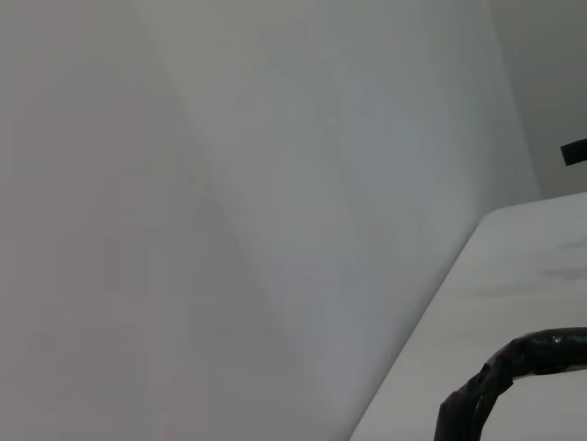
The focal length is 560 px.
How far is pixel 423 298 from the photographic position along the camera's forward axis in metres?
0.68

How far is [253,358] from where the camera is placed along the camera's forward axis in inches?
16.72

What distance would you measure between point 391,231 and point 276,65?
0.24m

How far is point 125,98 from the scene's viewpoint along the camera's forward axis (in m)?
0.36

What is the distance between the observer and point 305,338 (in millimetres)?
491

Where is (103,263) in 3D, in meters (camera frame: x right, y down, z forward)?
(-0.108, 0.024, 0.330)

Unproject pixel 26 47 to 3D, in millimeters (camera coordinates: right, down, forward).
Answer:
(-144, -97, 312)

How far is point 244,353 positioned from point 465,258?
0.43 metres

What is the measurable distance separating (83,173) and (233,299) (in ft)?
0.48

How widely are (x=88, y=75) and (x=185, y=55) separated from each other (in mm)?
90

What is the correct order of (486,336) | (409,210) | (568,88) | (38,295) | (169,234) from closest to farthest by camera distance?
(38,295)
(169,234)
(486,336)
(409,210)
(568,88)

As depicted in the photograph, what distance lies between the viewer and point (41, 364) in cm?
29.2

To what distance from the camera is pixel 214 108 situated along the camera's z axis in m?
0.43

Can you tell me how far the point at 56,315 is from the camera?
0.30m

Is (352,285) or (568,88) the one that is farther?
(568,88)

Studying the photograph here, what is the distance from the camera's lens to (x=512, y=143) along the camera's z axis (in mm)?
1011

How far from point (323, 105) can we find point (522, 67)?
550mm

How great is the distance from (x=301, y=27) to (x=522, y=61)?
56.0 cm

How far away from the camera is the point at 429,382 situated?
0.53 meters

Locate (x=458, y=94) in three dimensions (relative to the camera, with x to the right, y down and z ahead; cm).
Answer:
(25.8, -19.5, 85.1)

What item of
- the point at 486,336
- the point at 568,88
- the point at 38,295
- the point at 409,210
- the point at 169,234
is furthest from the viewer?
the point at 568,88

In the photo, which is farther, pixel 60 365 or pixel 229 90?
pixel 229 90

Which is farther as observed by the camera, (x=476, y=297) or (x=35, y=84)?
(x=476, y=297)
